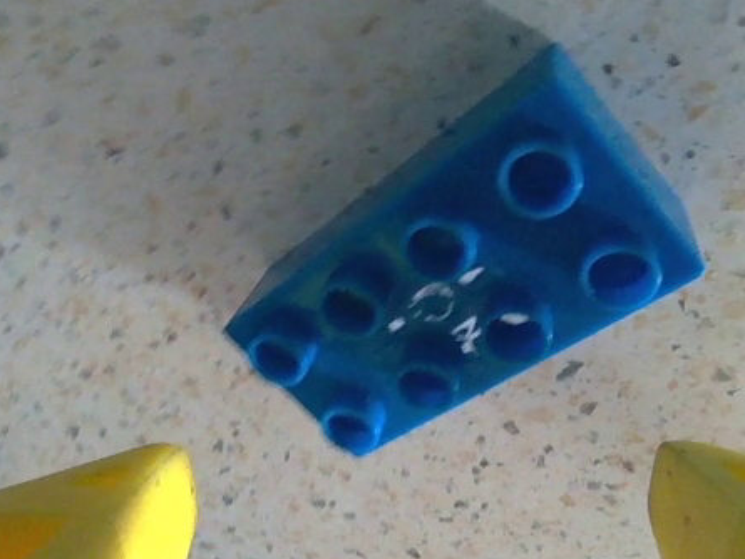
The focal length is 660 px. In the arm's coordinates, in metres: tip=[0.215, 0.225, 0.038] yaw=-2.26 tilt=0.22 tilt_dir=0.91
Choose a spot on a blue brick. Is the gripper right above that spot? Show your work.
Blue brick: pixel (469, 295)
Where the gripper would land: (436, 428)
Offset right in the image ≈ 0.005 m
Offset up in the image ≈ 0.025 m
Image right, in the arm's axes = (cos(yaw), sin(yaw)) = (cos(-2.26), sin(-2.26)) = (-0.636, -0.772)
Image up, in the arm's axes = (-sin(yaw), cos(yaw)) = (0.772, -0.636)
Move = offset right × image right + offset up × image up = 0.005 × (-0.636, -0.772) + 0.025 × (0.772, -0.636) = (0.016, -0.020) m
New position = tip + move = (0.215, 0.225) + (0.016, -0.020) = (0.231, 0.205) m
Length of the move = √(0.016² + (-0.020)²) = 0.026 m
Lined up (within 0.02 m)? 0.026 ≥ 0.02, so no
